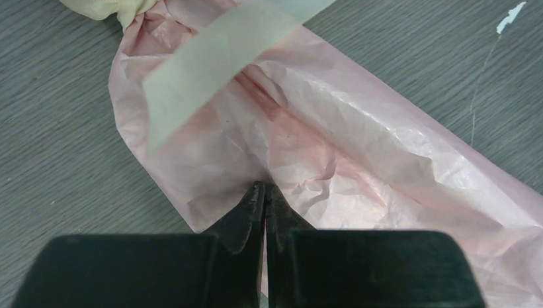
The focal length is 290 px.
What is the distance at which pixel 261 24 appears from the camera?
13.8 cm

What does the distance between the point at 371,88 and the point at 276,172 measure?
0.065m

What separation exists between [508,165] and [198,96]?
206mm

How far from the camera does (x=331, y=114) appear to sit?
0.140m

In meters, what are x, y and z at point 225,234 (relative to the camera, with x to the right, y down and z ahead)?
(-0.013, 0.023, 0.083)

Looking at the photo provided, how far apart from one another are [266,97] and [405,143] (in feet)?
0.237

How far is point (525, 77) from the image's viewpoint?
0.630ft

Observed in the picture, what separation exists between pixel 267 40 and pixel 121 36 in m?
0.077

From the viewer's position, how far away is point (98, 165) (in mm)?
149

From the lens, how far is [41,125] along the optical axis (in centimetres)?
14.3

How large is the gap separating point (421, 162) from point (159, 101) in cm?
12.9

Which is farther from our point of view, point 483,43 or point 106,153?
point 483,43

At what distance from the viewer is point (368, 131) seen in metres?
0.140

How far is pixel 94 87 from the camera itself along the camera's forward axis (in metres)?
0.147

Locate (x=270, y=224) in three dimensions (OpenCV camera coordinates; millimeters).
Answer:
(0, 23, 94)

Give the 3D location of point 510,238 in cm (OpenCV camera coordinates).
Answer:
(12.7, 4.5, 15.1)

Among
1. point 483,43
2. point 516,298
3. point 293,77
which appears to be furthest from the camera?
point 483,43

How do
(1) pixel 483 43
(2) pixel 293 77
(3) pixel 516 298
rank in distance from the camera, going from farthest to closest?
1. (1) pixel 483 43
2. (3) pixel 516 298
3. (2) pixel 293 77

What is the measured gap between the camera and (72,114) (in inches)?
5.73

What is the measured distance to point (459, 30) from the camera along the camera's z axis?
7.17 inches

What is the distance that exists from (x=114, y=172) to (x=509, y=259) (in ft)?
0.722

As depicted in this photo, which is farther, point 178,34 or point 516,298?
point 516,298

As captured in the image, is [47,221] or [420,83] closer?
[47,221]
